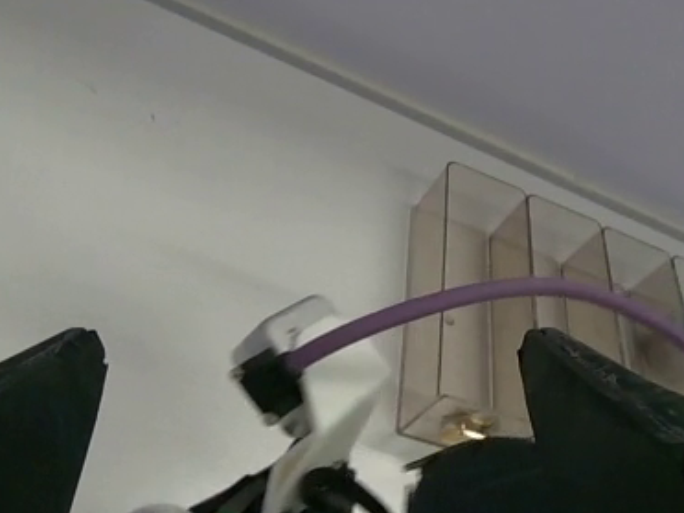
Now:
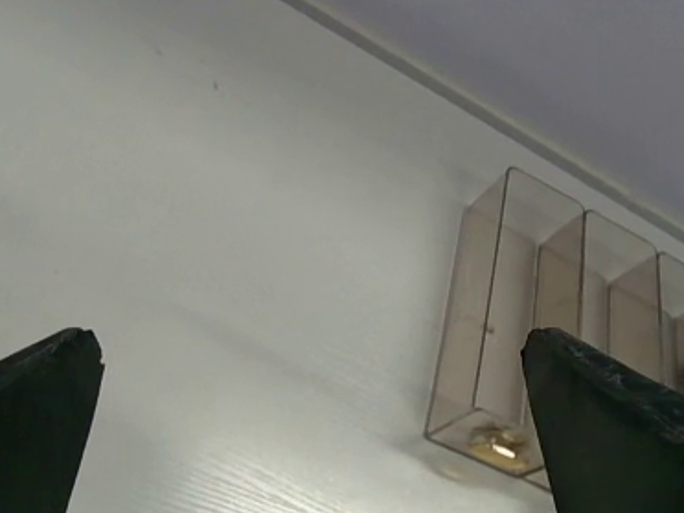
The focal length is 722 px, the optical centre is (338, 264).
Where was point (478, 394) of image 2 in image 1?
[442, 381]
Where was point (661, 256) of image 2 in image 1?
[605, 231]
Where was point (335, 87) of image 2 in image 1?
[271, 105]
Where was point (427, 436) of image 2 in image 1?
[399, 432]
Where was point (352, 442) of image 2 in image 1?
hidden
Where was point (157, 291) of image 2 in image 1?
[115, 320]
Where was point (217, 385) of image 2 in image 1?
[185, 404]
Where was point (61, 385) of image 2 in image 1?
on the gripper
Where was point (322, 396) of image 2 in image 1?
hidden
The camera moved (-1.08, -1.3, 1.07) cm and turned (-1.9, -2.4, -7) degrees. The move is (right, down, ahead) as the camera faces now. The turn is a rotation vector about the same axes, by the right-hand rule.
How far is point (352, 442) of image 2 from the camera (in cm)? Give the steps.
Same point in image 1: hidden, so can't triangulate
Depth by eye ≈ 46.2 cm
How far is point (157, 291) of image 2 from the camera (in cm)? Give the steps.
Same point in image 1: (115, 320)
Lens distortion: small
With the camera's turn undone = (115, 320) rotated by (1.9, 2.4, 7) degrees = (144, 270)
Parallax in y = 270 − 291 = -21 px
Pixels from centre = 270 − 264 = 6 px
Depth = (focal length × move down − pixels from centre × move ahead) / parallax = (722 × (-1.3) − 6 × 1.07) / (-21) = (-938.6 − 6.42) / (-21) = -945.02 / (-21) = 45.0 cm
